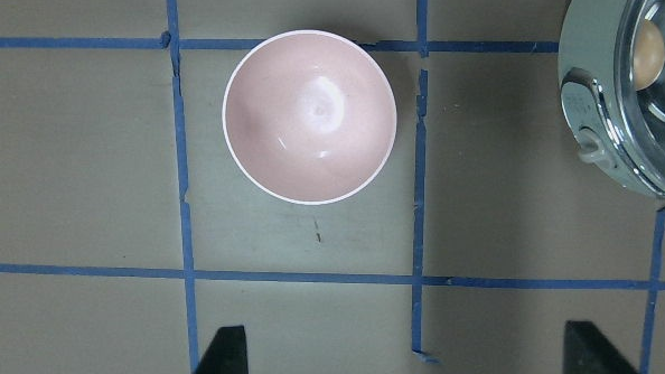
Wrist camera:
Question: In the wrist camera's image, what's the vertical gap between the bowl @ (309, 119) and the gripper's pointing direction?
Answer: Up: 5.2 centimeters

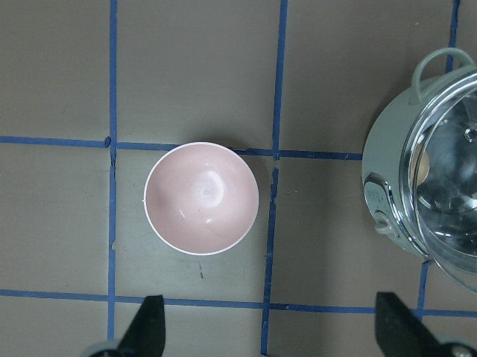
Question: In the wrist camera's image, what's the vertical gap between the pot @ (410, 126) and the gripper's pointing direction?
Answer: Up: 9.2 centimeters

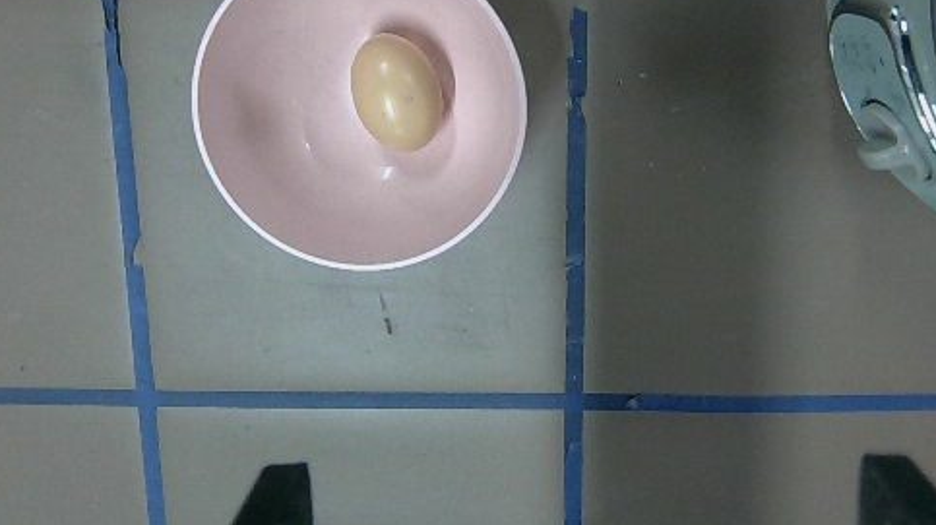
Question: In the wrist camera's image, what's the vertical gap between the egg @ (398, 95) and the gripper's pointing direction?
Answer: Up: 6.0 centimeters

